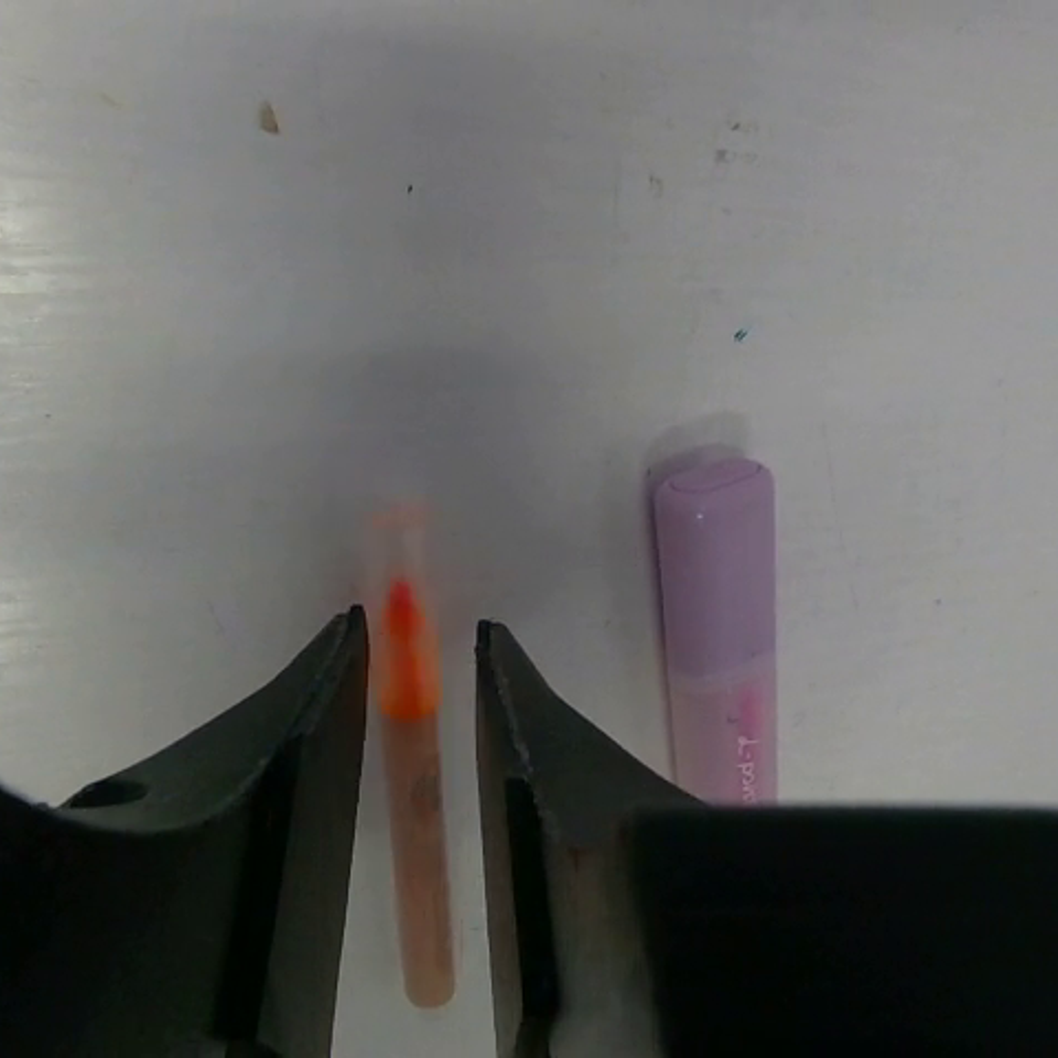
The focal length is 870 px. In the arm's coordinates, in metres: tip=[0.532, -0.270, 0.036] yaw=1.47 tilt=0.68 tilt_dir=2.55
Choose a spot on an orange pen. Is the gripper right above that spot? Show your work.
Orange pen: at (404, 627)
Where the gripper would land: (399, 607)
Gap right in the image ≈ 0.001 m
Gap up in the image ≈ -0.005 m
Image right, in the arm's axes = (cos(yaw), sin(yaw)) = (cos(1.47), sin(1.47)) = (0.101, 0.995)
Image up, in the arm's axes = (-sin(yaw), cos(yaw)) = (-0.995, 0.101)
Move = gap right × image right + gap up × image up = 0.001 × (0.101, 0.995) + (-0.005) × (-0.995, 0.101) = (0.005, 0.000) m
New position = tip + move = (0.532, -0.270) + (0.005, 0.000) = (0.537, -0.270) m
Length of the move = √(0.005² + 0.000²) = 0.005 m
Lined up (within 0.02 m)? 0.005 < 0.02, so yes
